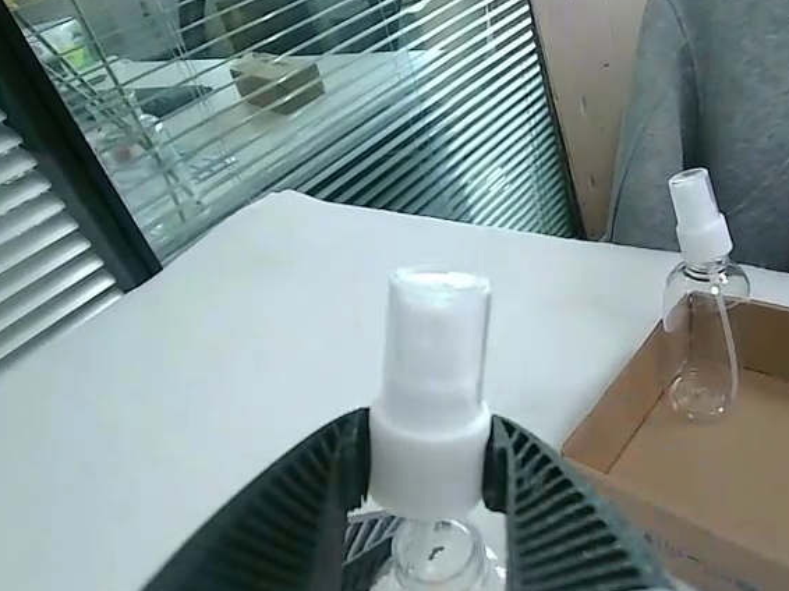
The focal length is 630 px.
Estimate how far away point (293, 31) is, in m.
0.858
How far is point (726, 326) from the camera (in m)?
0.350
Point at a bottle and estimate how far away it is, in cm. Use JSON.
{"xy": [707, 285], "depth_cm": 33.8}
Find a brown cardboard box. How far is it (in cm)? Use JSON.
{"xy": [754, 502], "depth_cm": 33.1}
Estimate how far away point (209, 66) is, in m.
0.770
